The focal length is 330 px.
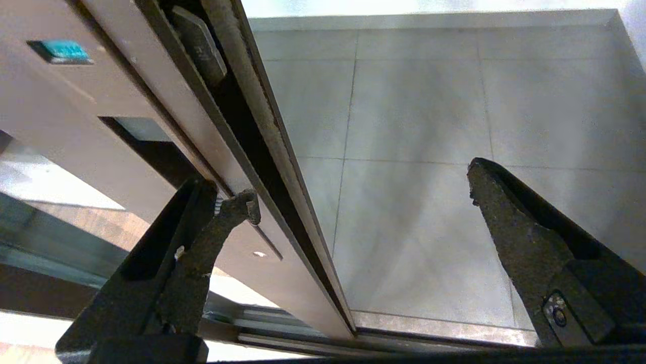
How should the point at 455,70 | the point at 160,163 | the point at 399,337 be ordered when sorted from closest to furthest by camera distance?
the point at 160,163 → the point at 399,337 → the point at 455,70

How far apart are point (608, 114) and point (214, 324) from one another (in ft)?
5.729

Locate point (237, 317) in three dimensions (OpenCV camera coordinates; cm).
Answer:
(-30.5, 47.5, 114.7)

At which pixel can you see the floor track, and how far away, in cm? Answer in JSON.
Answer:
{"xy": [429, 330], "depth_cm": 112.3}

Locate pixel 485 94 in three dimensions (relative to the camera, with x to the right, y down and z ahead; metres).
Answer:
(0.741, -0.404, 1.487)

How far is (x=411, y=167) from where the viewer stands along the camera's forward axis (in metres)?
1.392

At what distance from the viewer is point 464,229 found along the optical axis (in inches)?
49.38

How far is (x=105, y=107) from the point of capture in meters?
0.157

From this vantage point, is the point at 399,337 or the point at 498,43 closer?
the point at 399,337

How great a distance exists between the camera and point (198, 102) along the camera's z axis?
15.6 centimetres

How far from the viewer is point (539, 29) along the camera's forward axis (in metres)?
1.580

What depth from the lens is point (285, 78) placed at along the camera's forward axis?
5.632ft

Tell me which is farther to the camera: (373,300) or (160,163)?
(373,300)

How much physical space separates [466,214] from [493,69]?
0.754 m

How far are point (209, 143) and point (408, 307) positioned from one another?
3.788 ft

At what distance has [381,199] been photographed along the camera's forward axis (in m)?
1.350

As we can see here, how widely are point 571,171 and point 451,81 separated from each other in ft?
2.077

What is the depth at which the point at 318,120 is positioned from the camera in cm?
157.4
